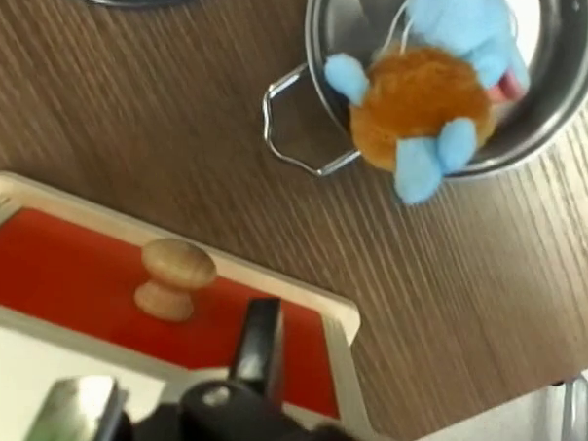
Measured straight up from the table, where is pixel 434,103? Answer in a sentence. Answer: It's 0.054 metres up.
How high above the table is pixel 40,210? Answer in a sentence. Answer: It's 0.018 metres up.
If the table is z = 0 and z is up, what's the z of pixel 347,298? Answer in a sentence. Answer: It's 0.000 metres up.
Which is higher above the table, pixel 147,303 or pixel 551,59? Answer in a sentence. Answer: It's pixel 147,303.
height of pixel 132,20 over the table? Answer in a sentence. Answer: Its height is 0.000 metres.
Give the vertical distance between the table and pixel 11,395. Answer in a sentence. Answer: It's 0.111 metres up.
